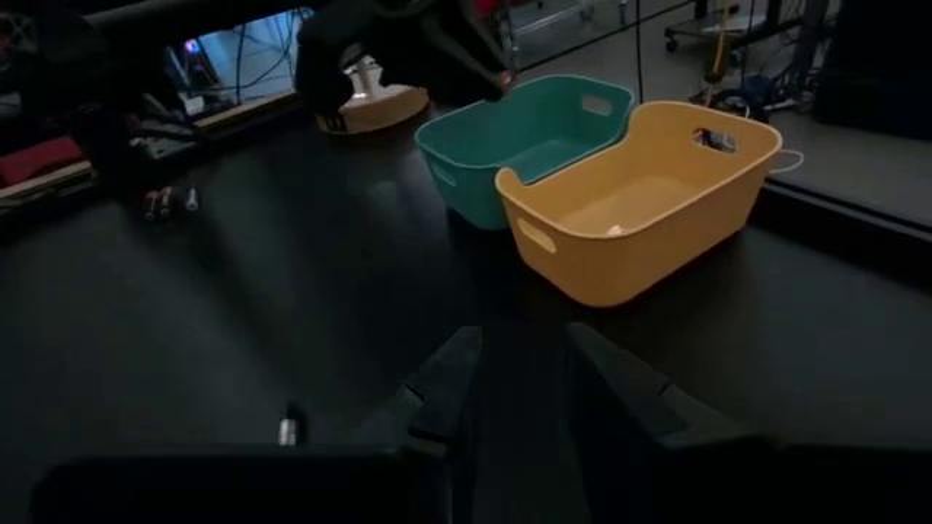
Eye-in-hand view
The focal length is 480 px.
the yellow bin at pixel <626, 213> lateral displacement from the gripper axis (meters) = right by 0.10
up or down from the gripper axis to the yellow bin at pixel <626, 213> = down
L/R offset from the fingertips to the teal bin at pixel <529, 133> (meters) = right by 0.04
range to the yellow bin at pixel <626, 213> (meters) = 0.33
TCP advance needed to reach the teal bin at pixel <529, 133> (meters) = 0.35
